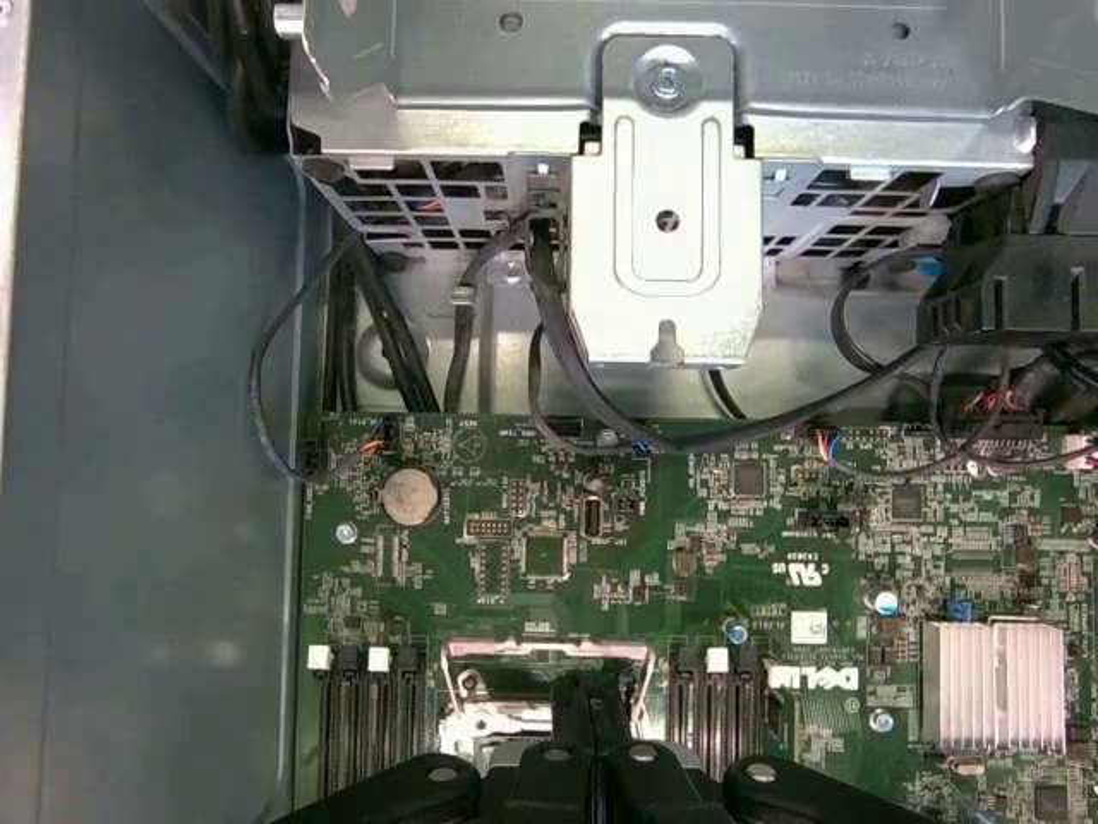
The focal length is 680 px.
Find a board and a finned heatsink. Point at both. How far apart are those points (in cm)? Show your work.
Board: at (776, 558), depth ≈ 24.8 cm
Finned heatsink: at (992, 678), depth ≈ 23.9 cm
Gap in the image plane ≈ 8.5 cm
Depth gap = 24.8 - 23.9 = 0.9 cm
Total distance = sqrt(gap in the image plane^2 + depth gap^2) = sqrt(8.5^2 + 0.9^2) = 8.5 cm
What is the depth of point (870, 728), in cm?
24.5
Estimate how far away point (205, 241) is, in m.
0.18
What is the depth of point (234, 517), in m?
0.20
